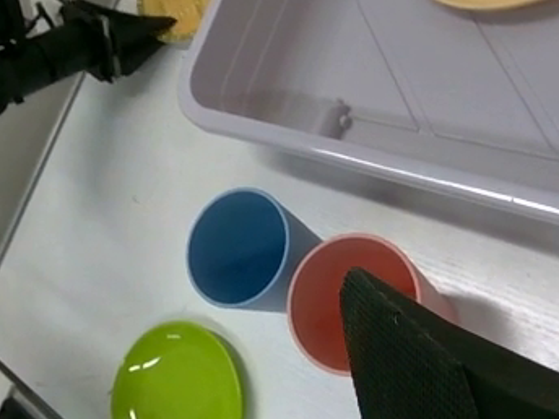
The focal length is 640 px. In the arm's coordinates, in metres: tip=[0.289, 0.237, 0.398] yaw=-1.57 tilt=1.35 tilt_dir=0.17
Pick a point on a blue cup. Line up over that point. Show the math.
Blue cup: pixel (246, 249)
Spot straight below the gripper: (530, 408)
Gap right in the picture ≈ -0.168 m
Gap up in the picture ≈ 0.125 m
Picture right, in the arm's axes = (cos(yaw), sin(yaw)) = (cos(-1.57), sin(-1.57)) = (0.001, -1.000)
Picture up, in the arm's axes = (-sin(yaw), cos(yaw)) = (1.000, 0.001)
Move = gap right * picture right + gap up * picture up = -0.168 * (0.001, -1.000) + 0.125 * (1.000, 0.001) = (0.125, 0.168) m
New position = tip + move = (0.289, 0.237) + (0.125, 0.168) = (0.414, 0.405) m
Distance to move = sqrt(0.125^2 + 0.168^2) = 0.209 m
Lined up to begin with (within 0.02 m)? 0.209 >= 0.02, so no
